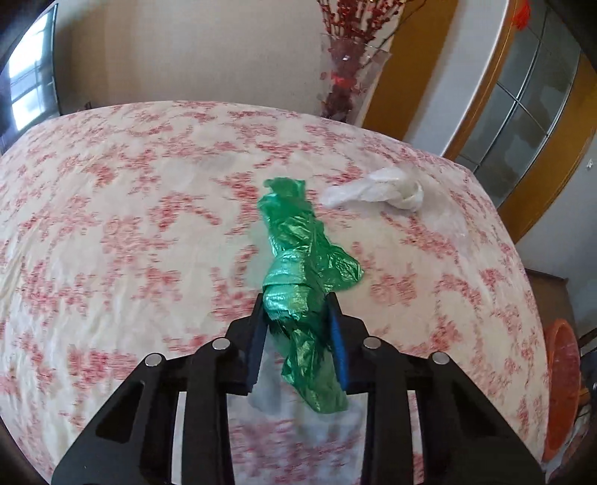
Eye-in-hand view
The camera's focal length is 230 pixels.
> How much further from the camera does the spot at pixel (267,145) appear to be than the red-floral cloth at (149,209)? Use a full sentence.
Subtracting the depth of the red-floral cloth at (149,209) from that of the spot at pixel (267,145) gives 8.2 cm.
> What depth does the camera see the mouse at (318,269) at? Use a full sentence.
I can't answer that: there isn't a mouse in the photo.
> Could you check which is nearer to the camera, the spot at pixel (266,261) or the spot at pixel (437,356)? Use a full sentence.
For the spot at pixel (266,261) versus the spot at pixel (437,356), closer to the camera is the spot at pixel (437,356).
